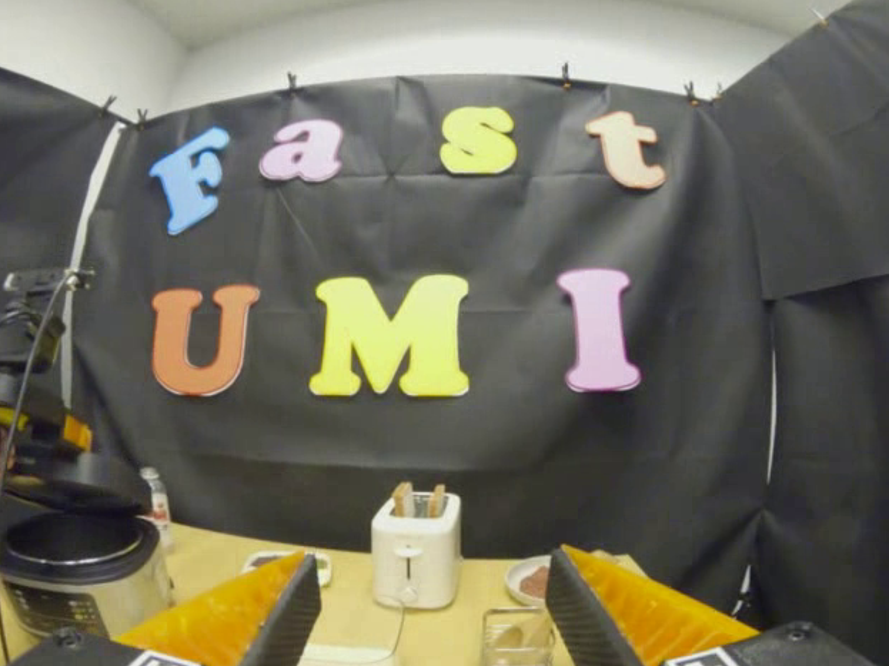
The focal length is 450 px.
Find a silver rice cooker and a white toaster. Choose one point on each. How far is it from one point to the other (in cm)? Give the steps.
Silver rice cooker: at (83, 572), depth ~ 33.4 cm
White toaster: at (415, 549), depth ~ 60.3 cm
Gap across the image ~ 34.5 cm
Depth gap = 60.3 - 33.4 = 26.9 cm
Straight-line distance = sqrt(gap across the image**2 + depth gap**2) = sqrt(34.5**2 + 26.9**2) = 43.7 cm
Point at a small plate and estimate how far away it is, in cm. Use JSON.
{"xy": [530, 581], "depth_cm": 67.9}
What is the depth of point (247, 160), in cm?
110.2
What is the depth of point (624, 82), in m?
1.060
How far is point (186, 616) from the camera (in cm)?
9.3
